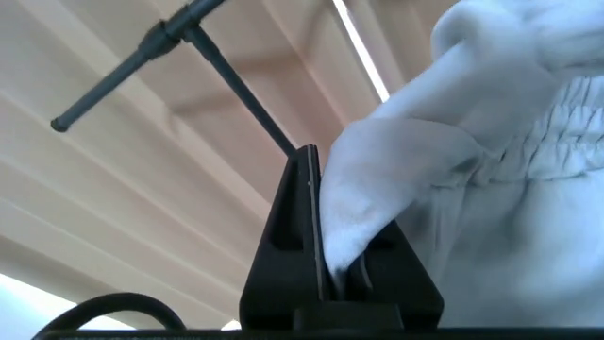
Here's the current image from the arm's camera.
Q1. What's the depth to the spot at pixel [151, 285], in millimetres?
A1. Looks like 1194 millimetres.

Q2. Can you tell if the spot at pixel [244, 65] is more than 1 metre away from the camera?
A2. no

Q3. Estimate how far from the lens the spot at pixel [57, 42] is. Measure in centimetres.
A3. Roughly 55 centimetres from the viewpoint.

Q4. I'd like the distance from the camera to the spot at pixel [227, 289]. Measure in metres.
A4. Approximately 1.22 metres.

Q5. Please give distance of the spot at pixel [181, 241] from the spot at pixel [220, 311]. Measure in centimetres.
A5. 55 centimetres

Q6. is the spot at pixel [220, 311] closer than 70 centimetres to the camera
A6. no

